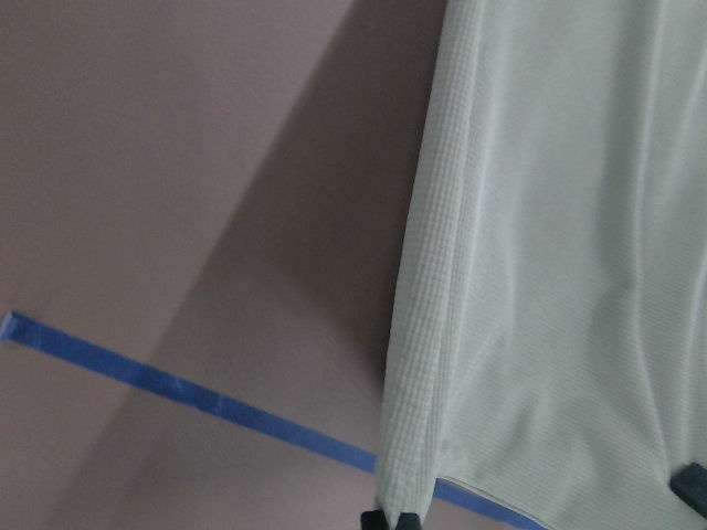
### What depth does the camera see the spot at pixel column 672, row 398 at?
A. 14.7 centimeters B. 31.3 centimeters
B. 31.3 centimeters

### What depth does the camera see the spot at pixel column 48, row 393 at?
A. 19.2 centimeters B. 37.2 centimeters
A. 19.2 centimeters

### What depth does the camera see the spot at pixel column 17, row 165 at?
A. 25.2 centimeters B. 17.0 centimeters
B. 17.0 centimeters

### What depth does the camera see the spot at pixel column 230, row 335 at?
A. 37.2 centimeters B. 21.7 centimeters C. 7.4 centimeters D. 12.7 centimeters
B. 21.7 centimeters

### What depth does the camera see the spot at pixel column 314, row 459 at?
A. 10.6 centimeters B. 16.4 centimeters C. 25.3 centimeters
C. 25.3 centimeters

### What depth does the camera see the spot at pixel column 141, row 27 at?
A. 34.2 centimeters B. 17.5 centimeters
B. 17.5 centimeters

